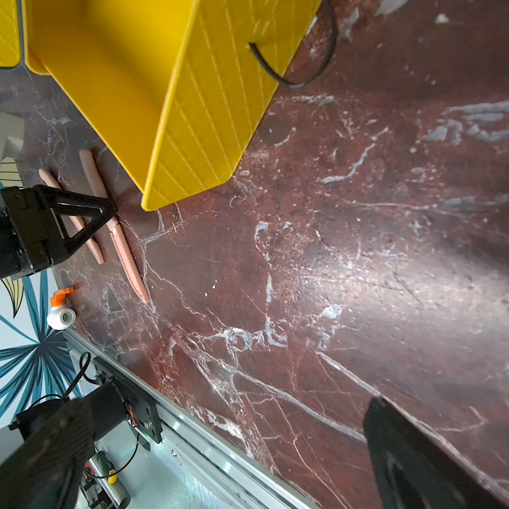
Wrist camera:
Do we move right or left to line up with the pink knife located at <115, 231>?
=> left
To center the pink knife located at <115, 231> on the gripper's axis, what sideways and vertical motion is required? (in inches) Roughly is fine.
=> 5 in left / 2 in down
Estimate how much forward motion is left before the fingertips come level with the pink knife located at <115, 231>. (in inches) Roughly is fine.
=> 9 in
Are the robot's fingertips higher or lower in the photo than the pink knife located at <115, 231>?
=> lower
